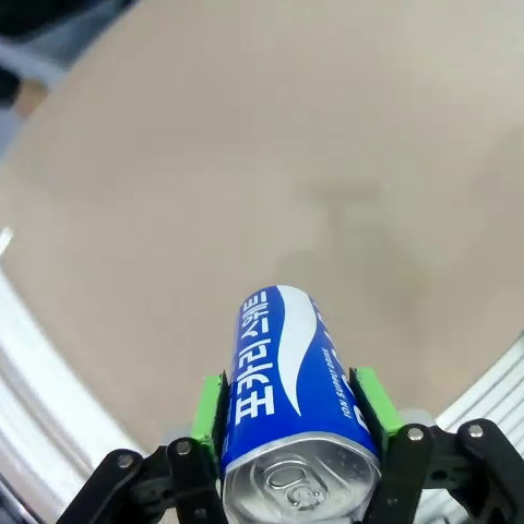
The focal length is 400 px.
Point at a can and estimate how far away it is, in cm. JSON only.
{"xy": [300, 463], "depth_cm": 10.3}
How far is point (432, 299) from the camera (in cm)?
38.6
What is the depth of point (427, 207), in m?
0.381
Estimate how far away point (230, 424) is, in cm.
11.5
